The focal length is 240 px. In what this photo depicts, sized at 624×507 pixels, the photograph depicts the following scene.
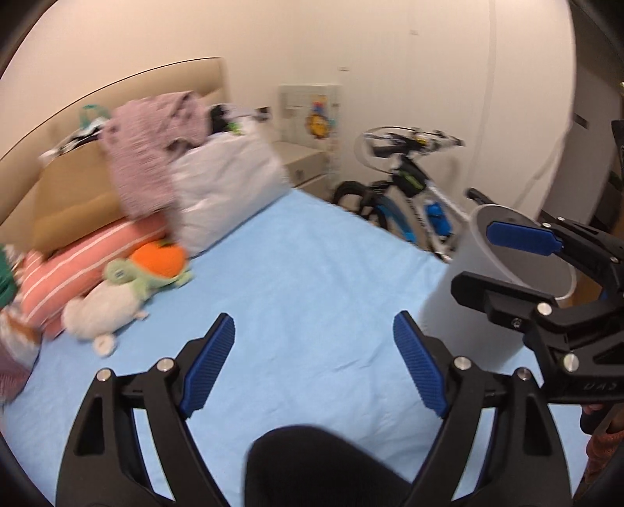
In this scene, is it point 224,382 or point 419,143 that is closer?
point 224,382

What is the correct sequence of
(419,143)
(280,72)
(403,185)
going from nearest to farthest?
(419,143) → (403,185) → (280,72)

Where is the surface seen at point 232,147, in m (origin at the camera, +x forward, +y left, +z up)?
(0.639, 0.243, 0.318)

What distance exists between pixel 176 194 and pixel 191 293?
25.6cm

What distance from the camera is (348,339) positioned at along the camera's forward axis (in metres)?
0.469

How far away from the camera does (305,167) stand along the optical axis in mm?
1298

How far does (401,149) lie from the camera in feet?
1.974

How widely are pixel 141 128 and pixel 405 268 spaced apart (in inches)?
32.09

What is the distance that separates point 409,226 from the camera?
95.3cm

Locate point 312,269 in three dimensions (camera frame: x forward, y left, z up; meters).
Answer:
(0.614, 0.003, -0.040)

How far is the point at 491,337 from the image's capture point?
0.267 m

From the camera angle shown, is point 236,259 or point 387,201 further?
point 387,201

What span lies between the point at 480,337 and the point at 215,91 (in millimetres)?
1336

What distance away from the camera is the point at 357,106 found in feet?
3.705

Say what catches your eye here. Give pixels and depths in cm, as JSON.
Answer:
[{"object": "grey round trash bin", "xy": [471, 331], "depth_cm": 29.4}]

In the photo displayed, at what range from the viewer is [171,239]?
584 mm

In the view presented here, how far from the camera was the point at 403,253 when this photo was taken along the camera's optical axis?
646 mm

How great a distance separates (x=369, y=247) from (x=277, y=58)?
1.291 metres
